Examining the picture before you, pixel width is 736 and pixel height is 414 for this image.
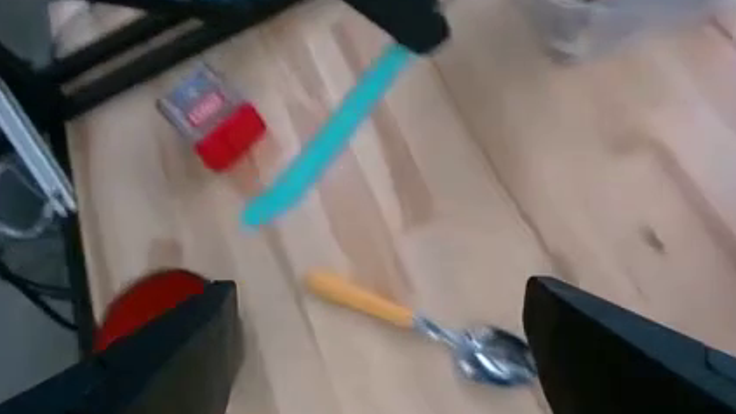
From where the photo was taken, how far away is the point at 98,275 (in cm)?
51.2

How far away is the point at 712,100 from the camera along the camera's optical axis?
0.450 meters

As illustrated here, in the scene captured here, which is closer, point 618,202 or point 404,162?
point 618,202

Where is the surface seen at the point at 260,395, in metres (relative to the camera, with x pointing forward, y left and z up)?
(0.437, 0.085, -0.147)

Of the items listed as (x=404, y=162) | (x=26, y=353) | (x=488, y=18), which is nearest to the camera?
(x=404, y=162)

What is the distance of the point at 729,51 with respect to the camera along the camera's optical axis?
0.463m

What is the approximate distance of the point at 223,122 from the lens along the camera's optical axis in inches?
19.39

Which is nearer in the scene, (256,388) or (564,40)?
(256,388)

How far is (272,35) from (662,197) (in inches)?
15.30

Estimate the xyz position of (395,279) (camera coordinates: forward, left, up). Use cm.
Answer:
(45.0, -2.1, -5.7)

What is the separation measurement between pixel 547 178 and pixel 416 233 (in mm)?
111

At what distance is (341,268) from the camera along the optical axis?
0.463m

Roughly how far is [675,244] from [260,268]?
32.0 centimetres

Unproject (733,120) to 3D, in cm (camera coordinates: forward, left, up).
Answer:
(44.0, -27.5, 6.5)

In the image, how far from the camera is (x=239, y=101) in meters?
0.498

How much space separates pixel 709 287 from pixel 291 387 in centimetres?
30.7

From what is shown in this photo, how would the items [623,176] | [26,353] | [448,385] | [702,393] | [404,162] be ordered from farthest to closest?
[26,353]
[404,162]
[623,176]
[448,385]
[702,393]

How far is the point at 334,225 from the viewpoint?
0.480m

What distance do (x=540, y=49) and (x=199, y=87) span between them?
1.004 feet

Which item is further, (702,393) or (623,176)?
(623,176)

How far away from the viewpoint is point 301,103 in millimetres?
538

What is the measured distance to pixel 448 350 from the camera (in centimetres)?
42.0

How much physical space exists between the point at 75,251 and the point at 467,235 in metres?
0.368
